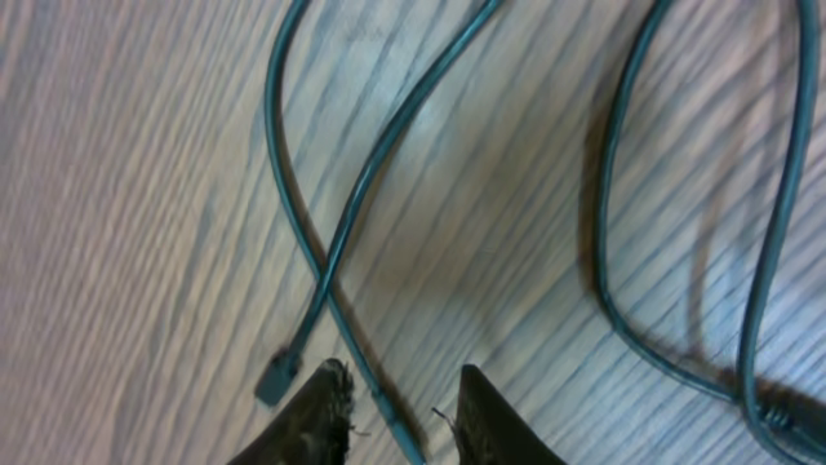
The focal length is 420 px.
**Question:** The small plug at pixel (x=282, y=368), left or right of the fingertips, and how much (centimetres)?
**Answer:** 5.2 left

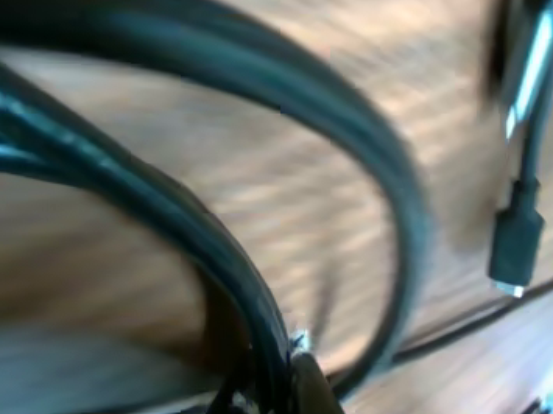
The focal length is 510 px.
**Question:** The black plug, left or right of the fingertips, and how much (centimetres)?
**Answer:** 6.4 right

